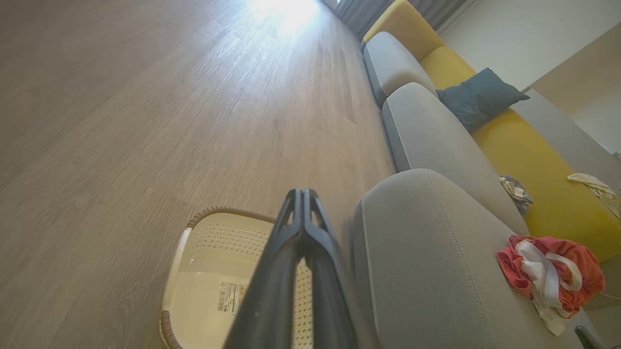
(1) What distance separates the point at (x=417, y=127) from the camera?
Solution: 1312 millimetres
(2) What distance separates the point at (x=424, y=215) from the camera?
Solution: 567 millimetres
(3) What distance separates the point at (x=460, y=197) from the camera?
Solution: 618 millimetres
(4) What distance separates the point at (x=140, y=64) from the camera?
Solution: 672 millimetres
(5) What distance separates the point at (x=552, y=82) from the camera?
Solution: 1760 millimetres
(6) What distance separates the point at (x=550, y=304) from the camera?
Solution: 446 millimetres
